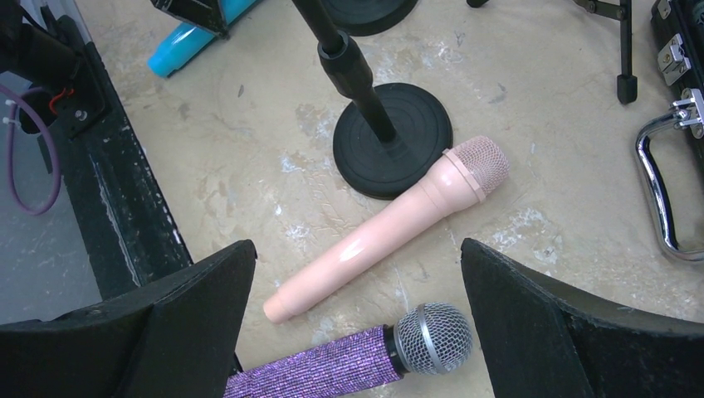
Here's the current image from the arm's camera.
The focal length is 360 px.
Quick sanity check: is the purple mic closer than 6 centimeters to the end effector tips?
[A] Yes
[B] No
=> [B] No
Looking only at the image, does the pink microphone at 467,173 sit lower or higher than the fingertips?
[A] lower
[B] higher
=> [B] higher
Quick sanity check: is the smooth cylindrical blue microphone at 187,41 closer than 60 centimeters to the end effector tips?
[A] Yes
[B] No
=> [A] Yes
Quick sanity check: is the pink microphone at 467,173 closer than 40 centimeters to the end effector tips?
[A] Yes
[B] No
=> [A] Yes
